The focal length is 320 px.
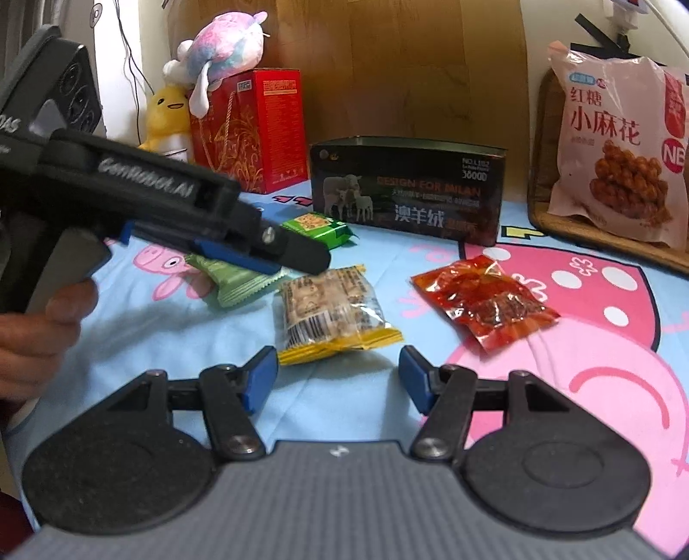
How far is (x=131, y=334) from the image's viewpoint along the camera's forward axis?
0.195 m

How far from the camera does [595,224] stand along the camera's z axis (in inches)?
11.30

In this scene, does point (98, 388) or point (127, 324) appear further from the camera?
point (127, 324)

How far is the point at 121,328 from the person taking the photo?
0.662 feet

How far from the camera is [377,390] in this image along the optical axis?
148mm

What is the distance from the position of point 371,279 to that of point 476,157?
139mm

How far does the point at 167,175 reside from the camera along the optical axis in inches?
3.55

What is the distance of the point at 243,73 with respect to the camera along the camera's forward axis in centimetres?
39.0

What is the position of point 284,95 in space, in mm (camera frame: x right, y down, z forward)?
(-79, -276, 434)

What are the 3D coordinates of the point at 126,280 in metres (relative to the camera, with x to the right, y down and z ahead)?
(-0.203, 0.005, 0.263)

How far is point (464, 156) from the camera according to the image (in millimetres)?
245

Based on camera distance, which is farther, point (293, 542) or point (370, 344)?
point (370, 344)

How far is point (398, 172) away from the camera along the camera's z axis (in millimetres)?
283

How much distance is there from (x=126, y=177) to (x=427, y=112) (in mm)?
443

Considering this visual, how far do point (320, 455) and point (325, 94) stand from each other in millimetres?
540

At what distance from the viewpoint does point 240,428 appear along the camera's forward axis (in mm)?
62

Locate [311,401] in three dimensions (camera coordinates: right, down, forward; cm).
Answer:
(-1.2, 6.0, 14.6)

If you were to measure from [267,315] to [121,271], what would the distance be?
0.195 metres

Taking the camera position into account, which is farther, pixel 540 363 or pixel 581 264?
pixel 581 264

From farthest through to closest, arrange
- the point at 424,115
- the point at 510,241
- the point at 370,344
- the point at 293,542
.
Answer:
the point at 424,115 → the point at 510,241 → the point at 370,344 → the point at 293,542

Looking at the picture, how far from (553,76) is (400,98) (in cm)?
23.6

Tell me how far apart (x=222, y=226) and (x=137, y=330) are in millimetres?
153

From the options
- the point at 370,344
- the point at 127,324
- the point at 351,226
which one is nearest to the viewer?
the point at 370,344
